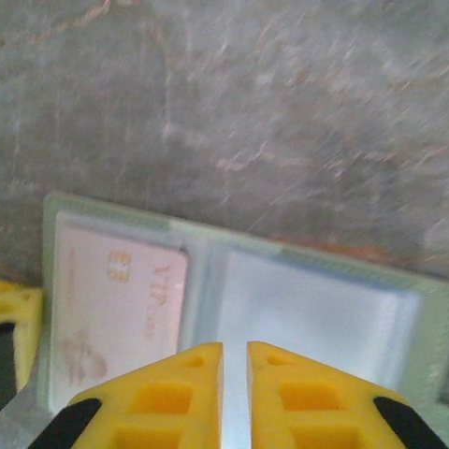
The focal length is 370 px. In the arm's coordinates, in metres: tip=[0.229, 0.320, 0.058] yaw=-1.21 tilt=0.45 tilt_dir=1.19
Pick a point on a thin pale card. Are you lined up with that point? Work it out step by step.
Thin pale card: at (119, 292)
Going straight down, the gripper lands at: (274, 301)
Error right in the picture ~ -0.061 m
Error up in the picture ~ 0.000 m
Picture right, in the arm's axes = (cos(yaw), sin(yaw)) = (cos(-1.21), sin(-1.21)) = (0.353, -0.936)
Picture up, in the arm's axes = (-sin(yaw), cos(yaw)) = (0.936, 0.353)
Move = error right * picture right + error up * picture up = -0.061 * (0.353, -0.936) + 0.000 * (0.936, 0.353) = (-0.022, 0.057) m
New position = tip + move = (0.229, 0.320) + (-0.022, 0.057) = (0.207, 0.377) m
Length of the move = sqrt((-0.022)**2 + 0.057**2) = 0.061 m
Lined up (within 0.02 m)? 0.061 >= 0.02, so no
